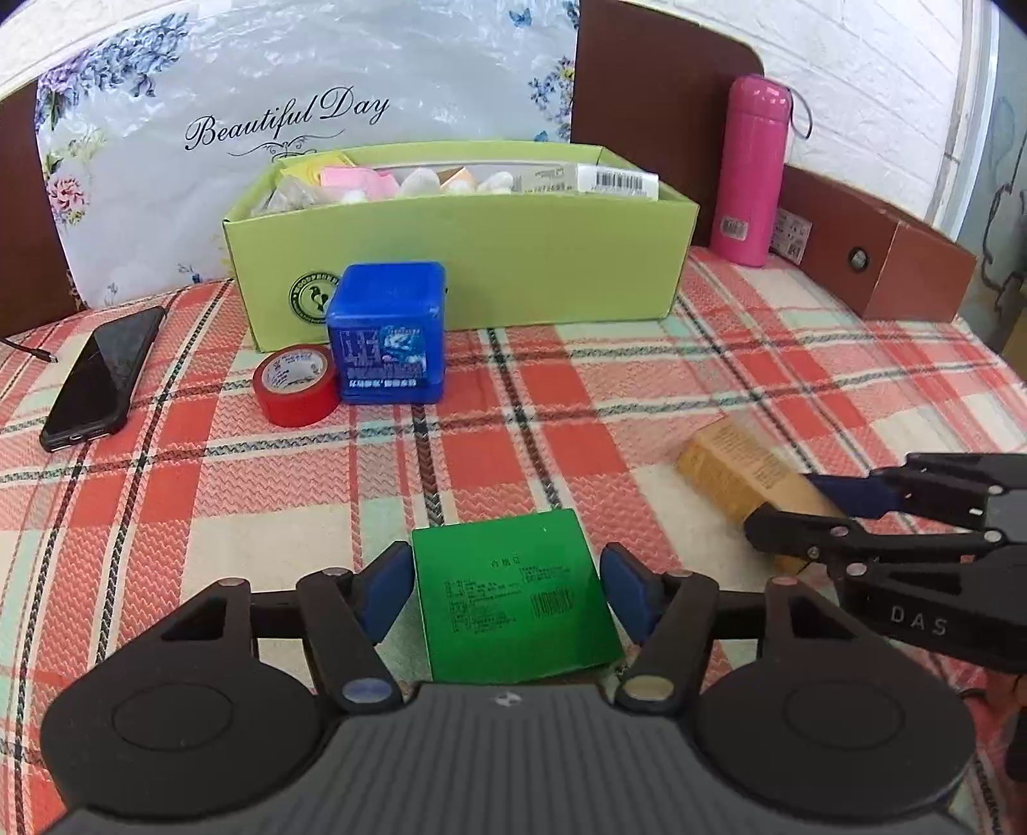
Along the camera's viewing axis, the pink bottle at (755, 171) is 0.359 meters out.
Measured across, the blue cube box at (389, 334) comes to 0.054 meters.
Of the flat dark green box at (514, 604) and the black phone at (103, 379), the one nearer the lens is the flat dark green box.
